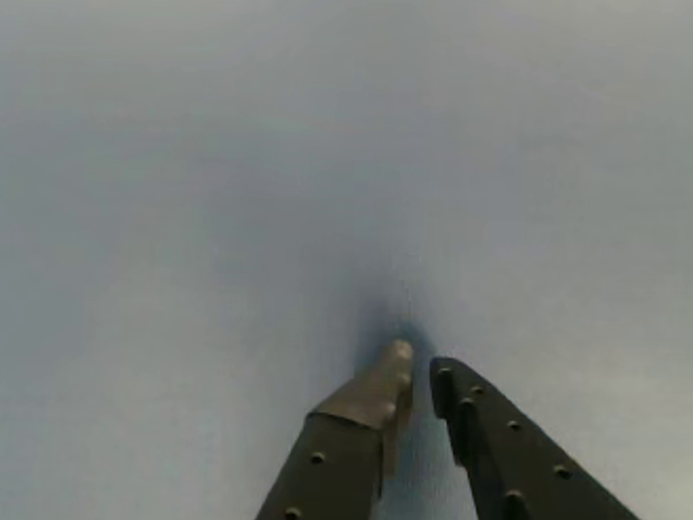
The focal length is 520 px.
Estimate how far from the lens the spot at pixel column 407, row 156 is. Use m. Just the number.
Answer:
0.124
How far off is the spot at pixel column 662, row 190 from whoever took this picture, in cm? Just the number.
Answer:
12.5
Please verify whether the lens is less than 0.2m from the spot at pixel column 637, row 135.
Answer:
Yes.
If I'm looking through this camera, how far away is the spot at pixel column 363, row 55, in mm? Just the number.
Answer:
121
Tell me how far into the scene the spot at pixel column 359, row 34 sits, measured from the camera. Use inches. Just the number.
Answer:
4.7
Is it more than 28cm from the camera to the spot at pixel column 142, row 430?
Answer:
No.
